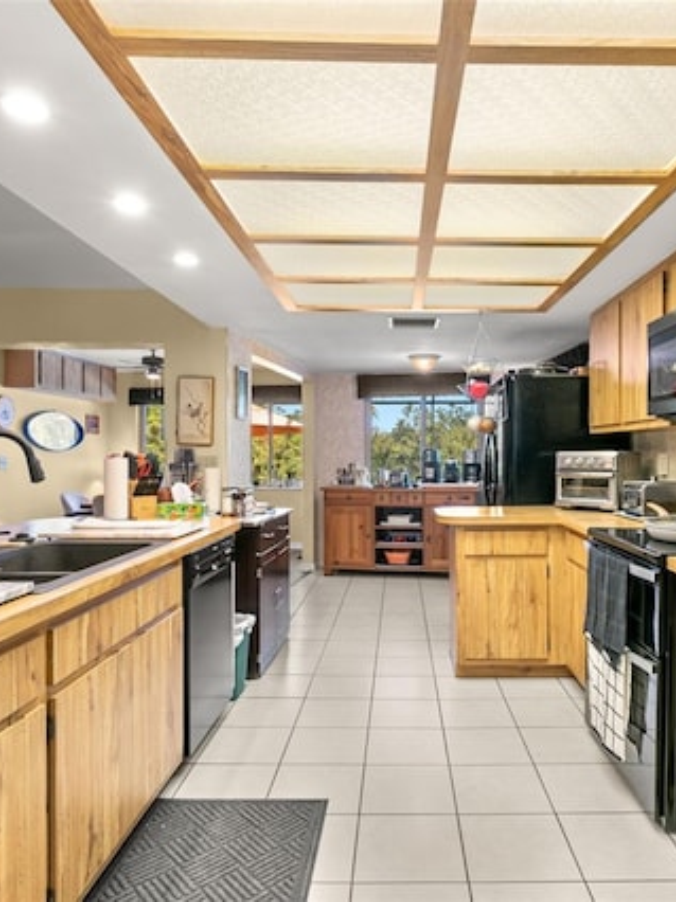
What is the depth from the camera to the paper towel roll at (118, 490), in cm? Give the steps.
Opposite edges: (118, 453), (117, 520)
Real size parallel to the image plane ≈ 30.9 cm
Apparent size = √((118 − 117)² + (520 − 453)²) = 67 px
Focal length ≈ 650 px
Distance from the camera = focal length × real size ÷ apparent size = 650 × 30.9 ÷ 67 = 299.8 cm
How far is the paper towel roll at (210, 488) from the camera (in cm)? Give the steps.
Opposite edges: (212, 467), (212, 516)
Real size parallel to the image plane ≈ 29.1 cm
Apparent size = 516 − 467 = 49 px
Distance from the camera = focal length × real size ÷ apparent size = 650 × 29.1 ÷ 49 = 386.0 cm
